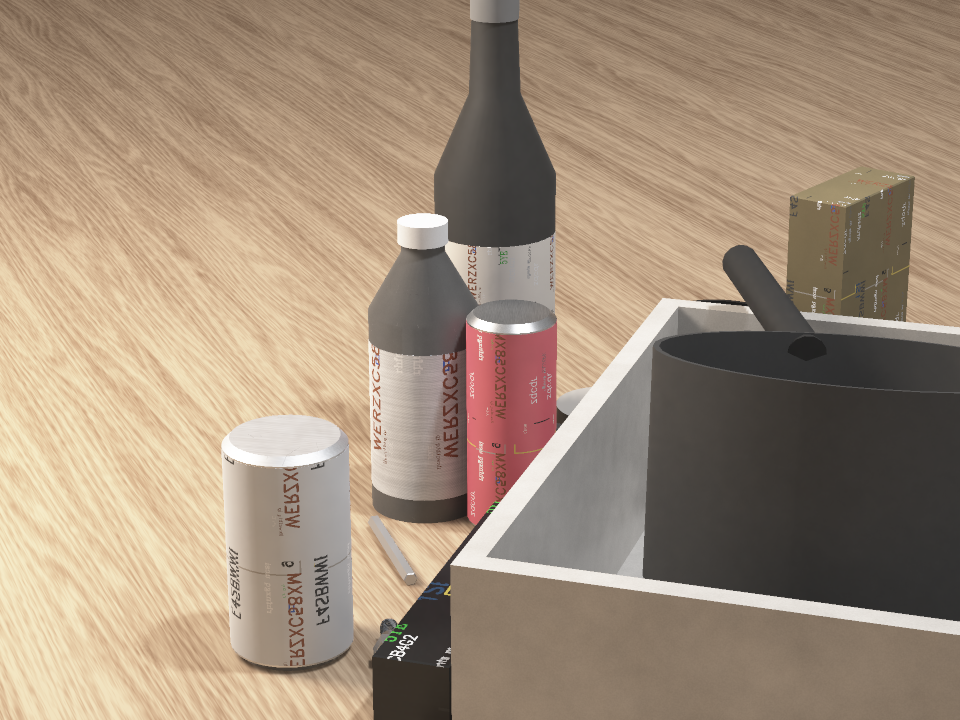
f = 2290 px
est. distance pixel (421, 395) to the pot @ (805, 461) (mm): 372
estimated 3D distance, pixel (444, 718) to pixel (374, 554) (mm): 217
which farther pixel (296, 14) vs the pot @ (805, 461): pixel (296, 14)
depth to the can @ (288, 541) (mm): 1174
